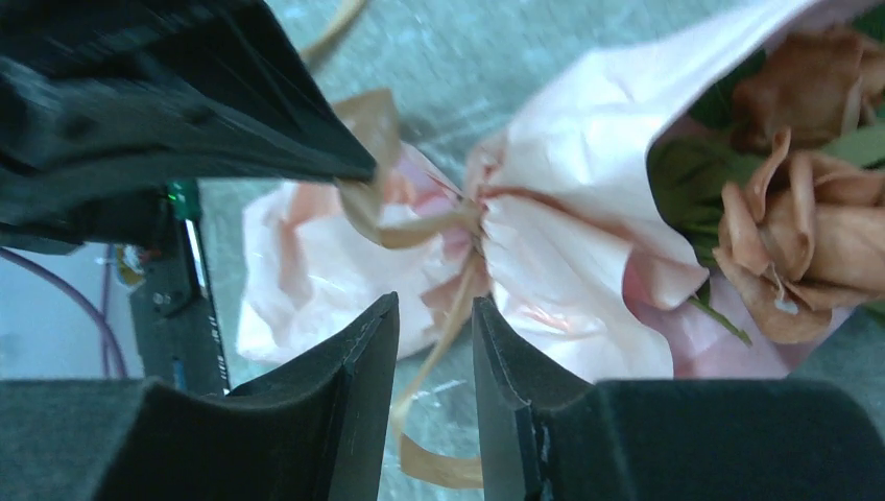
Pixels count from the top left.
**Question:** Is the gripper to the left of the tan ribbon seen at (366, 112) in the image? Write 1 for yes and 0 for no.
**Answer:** 0

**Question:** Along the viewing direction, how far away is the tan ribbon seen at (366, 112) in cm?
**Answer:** About 22.1 centimetres

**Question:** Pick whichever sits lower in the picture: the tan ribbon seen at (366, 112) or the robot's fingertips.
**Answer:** The robot's fingertips

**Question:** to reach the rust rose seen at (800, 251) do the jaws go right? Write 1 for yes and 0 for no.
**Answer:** 1

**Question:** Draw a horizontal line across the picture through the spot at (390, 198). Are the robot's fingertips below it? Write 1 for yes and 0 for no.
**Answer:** 1

